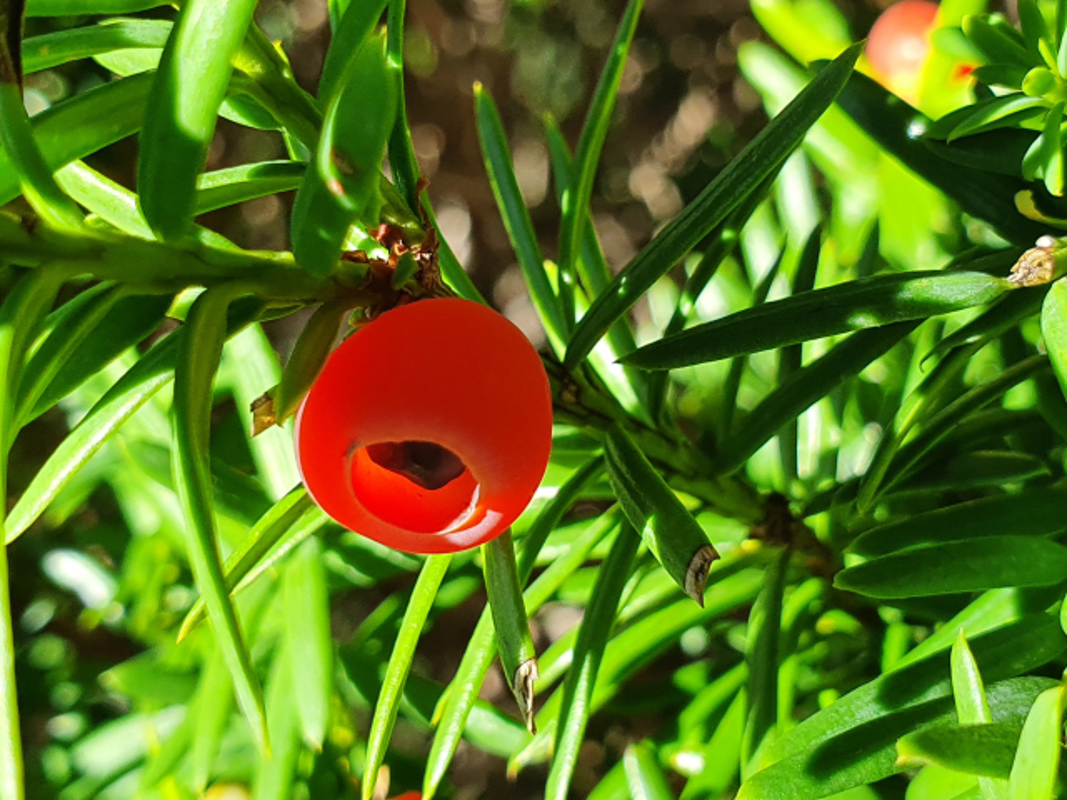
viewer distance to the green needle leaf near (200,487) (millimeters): 50
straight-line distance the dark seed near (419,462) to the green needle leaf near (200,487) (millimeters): 11
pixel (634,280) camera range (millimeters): 64
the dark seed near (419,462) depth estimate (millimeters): 58
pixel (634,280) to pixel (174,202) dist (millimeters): 23
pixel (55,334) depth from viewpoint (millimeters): 53
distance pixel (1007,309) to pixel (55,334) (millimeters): 43
